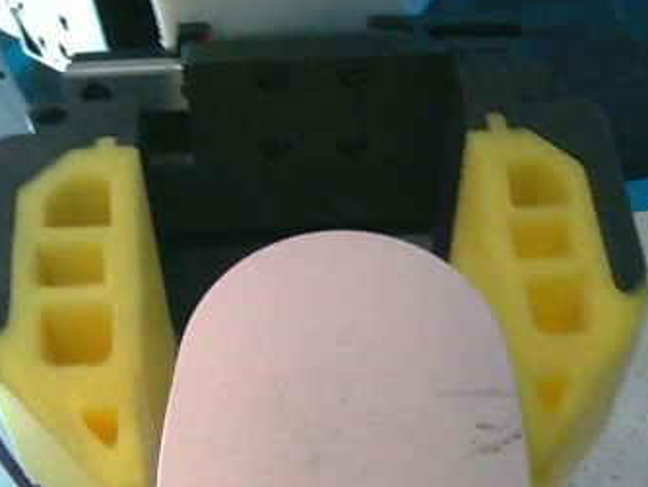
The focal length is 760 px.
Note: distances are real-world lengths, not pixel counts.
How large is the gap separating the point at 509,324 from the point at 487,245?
0.014 m

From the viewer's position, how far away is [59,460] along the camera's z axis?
0.108 metres

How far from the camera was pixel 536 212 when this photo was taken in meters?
0.125

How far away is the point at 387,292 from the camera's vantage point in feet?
0.285

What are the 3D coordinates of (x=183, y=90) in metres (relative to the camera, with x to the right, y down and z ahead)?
(-0.028, -0.030, 0.153)

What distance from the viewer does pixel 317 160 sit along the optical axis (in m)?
0.156

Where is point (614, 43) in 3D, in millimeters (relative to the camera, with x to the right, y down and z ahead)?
(275, -189, 723)

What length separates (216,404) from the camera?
0.081 metres

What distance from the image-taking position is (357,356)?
0.083 meters

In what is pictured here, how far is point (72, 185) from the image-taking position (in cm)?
12.8

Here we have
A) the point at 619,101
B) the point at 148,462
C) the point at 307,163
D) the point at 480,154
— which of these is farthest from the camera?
the point at 619,101

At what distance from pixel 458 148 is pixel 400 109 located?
1.8 cm

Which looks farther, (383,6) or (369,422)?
(383,6)

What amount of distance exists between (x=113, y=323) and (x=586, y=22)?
69.6cm

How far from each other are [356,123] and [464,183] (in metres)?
0.029

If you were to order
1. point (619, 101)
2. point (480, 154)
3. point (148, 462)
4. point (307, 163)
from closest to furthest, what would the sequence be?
point (148, 462)
point (480, 154)
point (307, 163)
point (619, 101)

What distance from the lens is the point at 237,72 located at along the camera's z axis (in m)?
0.145

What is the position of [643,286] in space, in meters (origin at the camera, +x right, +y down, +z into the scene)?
(0.050, 0.007, 0.118)

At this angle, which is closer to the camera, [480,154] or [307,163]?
[480,154]

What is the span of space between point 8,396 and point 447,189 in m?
0.085

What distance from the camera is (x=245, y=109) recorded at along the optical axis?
0.149 meters

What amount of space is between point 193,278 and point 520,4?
24.84 inches

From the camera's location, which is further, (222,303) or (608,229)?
(608,229)
